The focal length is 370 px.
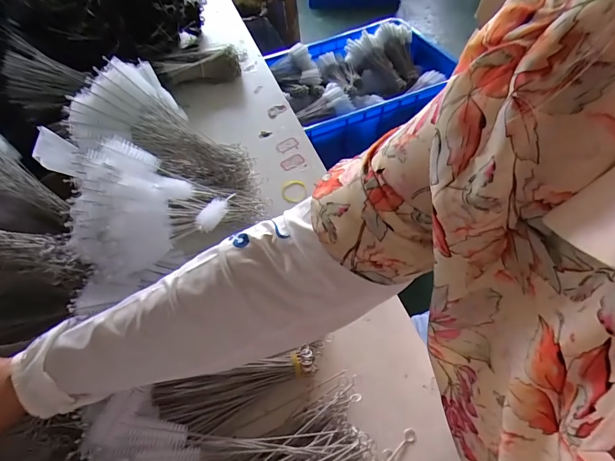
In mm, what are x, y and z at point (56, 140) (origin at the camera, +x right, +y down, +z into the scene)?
(-357, -128, 530)

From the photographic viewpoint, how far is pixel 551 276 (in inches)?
7.54

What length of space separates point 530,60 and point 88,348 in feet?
1.071

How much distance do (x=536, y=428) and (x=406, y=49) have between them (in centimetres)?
118.5

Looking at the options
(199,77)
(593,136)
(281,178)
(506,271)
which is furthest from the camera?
(199,77)

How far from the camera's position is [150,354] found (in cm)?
28.3

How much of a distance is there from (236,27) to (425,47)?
0.630m

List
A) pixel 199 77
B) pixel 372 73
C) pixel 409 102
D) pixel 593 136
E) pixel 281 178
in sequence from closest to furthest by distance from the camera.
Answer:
pixel 593 136, pixel 281 178, pixel 199 77, pixel 409 102, pixel 372 73

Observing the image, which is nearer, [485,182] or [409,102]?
[485,182]

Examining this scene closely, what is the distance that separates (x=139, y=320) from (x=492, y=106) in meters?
0.270

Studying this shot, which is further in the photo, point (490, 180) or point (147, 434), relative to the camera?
point (147, 434)

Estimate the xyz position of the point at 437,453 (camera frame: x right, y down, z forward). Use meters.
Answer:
(0.119, 0.205, 0.343)

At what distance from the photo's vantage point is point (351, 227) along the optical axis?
0.778 ft

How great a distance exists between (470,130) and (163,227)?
293 millimetres

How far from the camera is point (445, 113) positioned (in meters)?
0.194

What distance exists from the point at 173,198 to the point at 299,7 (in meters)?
2.232

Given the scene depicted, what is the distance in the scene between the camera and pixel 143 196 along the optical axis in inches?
13.41

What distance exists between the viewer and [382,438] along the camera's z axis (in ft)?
1.163

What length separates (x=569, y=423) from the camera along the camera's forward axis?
178 mm

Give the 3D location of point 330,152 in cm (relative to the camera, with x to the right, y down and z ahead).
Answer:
(6.2, -21.4, 102.2)

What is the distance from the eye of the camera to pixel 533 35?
0.167 m

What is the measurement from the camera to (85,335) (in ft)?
0.926

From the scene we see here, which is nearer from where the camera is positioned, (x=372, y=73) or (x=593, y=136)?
(x=593, y=136)
